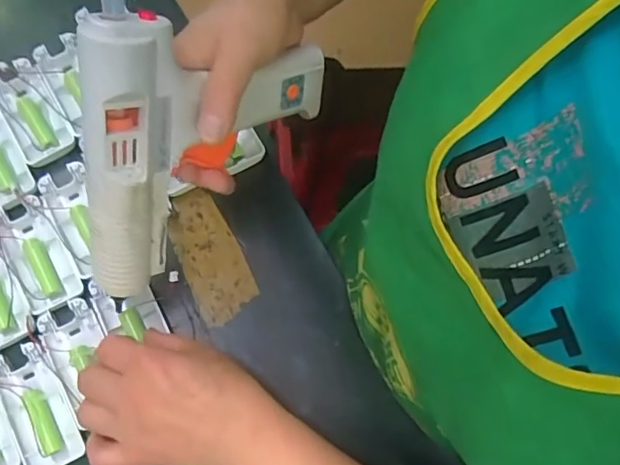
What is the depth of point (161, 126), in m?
0.316
